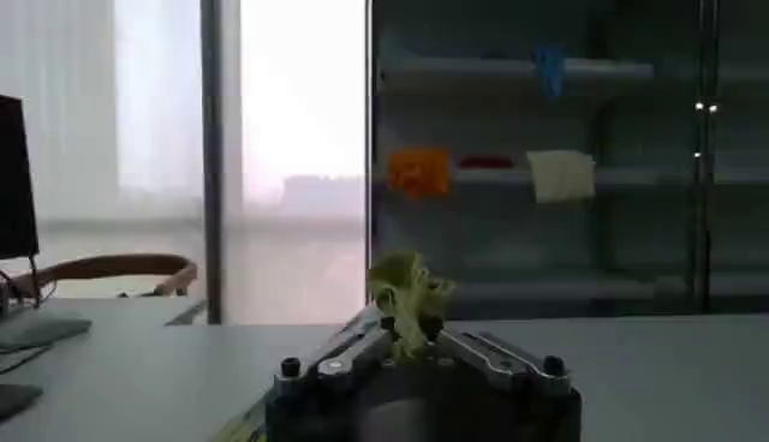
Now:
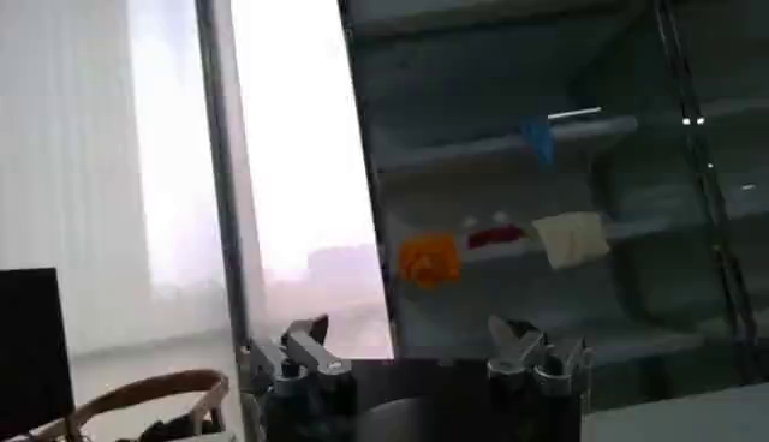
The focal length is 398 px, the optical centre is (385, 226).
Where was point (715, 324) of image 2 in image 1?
[673, 280]
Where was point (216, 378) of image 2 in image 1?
[185, 264]
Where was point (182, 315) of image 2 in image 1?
[155, 198]
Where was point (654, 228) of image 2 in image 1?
[641, 181]
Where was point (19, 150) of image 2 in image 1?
out of view
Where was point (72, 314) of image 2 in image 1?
[37, 178]
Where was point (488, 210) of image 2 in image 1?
[484, 142]
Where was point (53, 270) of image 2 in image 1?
[19, 103]
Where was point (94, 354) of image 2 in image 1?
[61, 224]
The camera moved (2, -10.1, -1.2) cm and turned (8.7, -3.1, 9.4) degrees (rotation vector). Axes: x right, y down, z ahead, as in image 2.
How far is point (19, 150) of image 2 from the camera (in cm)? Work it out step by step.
Same point in image 1: out of view, so can't triangulate
Depth: about 188.7 cm
